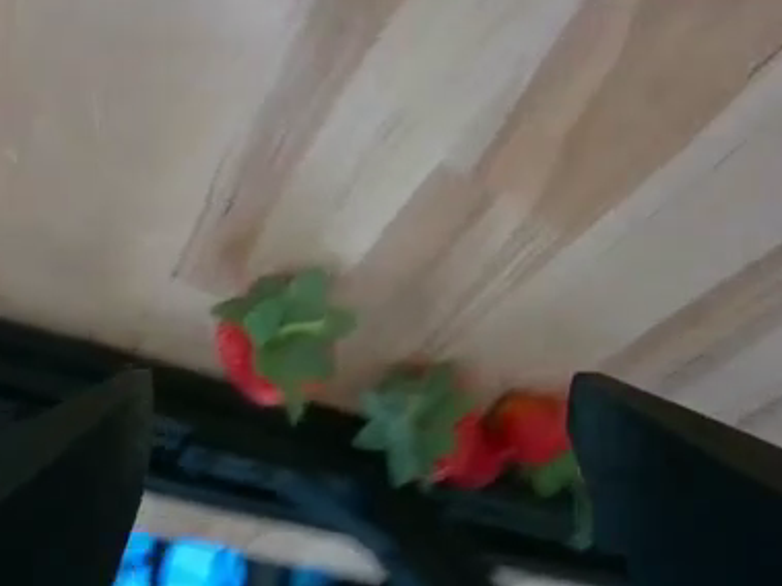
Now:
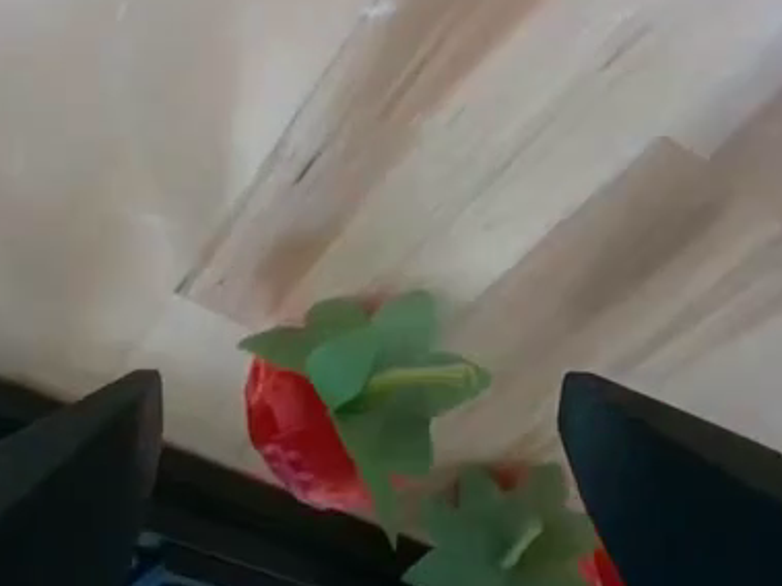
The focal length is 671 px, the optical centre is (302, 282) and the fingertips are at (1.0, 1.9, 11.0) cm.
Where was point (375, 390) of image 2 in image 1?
[282, 336]
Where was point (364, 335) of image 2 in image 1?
[278, 300]
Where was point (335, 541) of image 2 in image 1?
[300, 419]
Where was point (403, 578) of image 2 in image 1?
[352, 442]
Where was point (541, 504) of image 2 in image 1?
[438, 387]
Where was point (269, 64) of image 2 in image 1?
[193, 154]
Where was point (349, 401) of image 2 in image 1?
[265, 344]
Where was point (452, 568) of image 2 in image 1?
[383, 433]
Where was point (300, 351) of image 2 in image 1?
[241, 314]
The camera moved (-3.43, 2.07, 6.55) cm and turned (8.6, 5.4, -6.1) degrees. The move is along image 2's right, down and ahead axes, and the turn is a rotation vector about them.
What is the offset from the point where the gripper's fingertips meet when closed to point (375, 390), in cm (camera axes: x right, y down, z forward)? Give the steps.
In image 1: (282, 336)
Lens distortion: small
With the camera's turn undone = (282, 336) rotated by (-8.6, -5.4, 6.1) degrees = (206, 434)
Disparity in x = 206 - 375 = -169 px
Pixels from centre = 206 - 302 = -96 px
Depth = (focal length × move right - pixels from centre × move ahead) / disparity = (671 × (-3.43) - (-96) × 6.55) / (-169) = (-2301.53 - (-628.8)) / (-169) = -1672.73 / (-169) = 9.9 cm
Right of the camera = (x - centre x) × depth / focal length = (375 - 302) × 9.9 / 671 = 1.1 cm
Down from the camera = (y - centre y) × depth / focal length = (390 - 282) × 9.9 / 671 = 1.6 cm
Offset = (right, down, depth) - fingertips = (1.1, 1.6, 9.9) - (1.0, 1.9, 11.0) = (0.1, -0.3, -1.1) cm
Between the fingers? yes
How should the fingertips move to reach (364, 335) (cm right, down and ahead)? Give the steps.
In image 1: (278, 300)
Lens distortion: small
With the camera's turn undone = (278, 300) rotated by (-8.6, -5.4, 6.1) degrees = (206, 396)
Disparity in x = 206 - 364 = -158 px
Pixels from centre = 206 - 302 = -96 px
Depth = (focal length × move right - pixels from centre × move ahead) / disparity = (671 × (-3.43) - (-96) × 6.55) / (-158) = (-2301.53 - (-628.8)) / (-158) = -1672.73 / (-158) = 10.6 cm
Right of the camera = (x - centre x) × depth / focal length = (364 - 302) × 10.6 / 671 = 1.0 cm
Down from the camera = (y - centre y) × depth / focal length = (335 - 282) × 10.6 / 671 = 0.8 cm
Offset = (right, down, depth) - fingertips = (1.0, 0.8, 10.6) - (1.0, 1.9, 11.0) = (0.0, -1.1, -0.4) cm
Between the fingers? maybe
